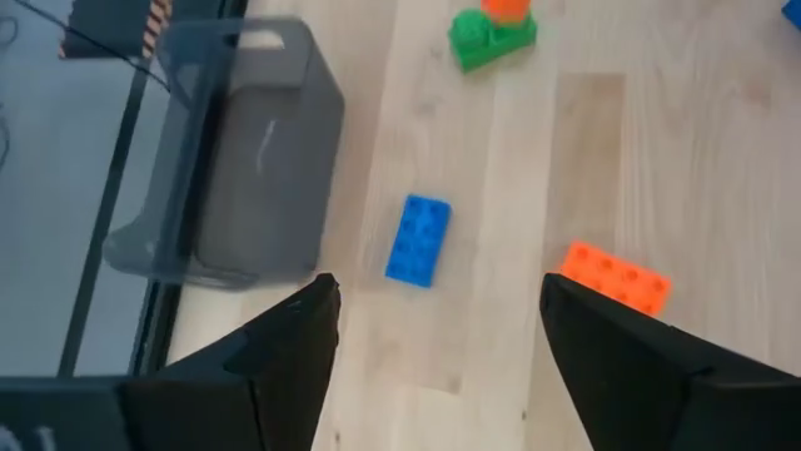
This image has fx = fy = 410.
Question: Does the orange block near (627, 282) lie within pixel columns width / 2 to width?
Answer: yes

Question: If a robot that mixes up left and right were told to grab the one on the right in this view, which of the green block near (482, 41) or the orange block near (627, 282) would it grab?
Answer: the green block

